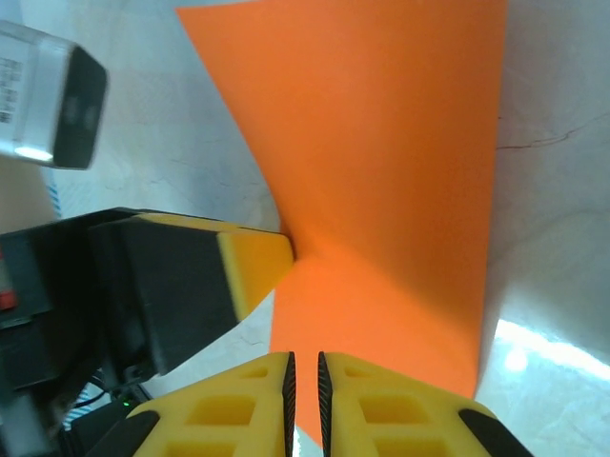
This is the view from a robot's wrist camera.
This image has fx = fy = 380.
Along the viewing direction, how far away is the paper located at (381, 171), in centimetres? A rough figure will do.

13cm

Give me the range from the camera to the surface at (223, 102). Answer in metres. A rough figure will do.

0.19m

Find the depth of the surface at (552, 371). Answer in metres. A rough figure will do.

0.10m

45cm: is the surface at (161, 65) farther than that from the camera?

no

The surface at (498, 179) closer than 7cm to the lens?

no

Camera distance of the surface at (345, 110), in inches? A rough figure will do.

5in

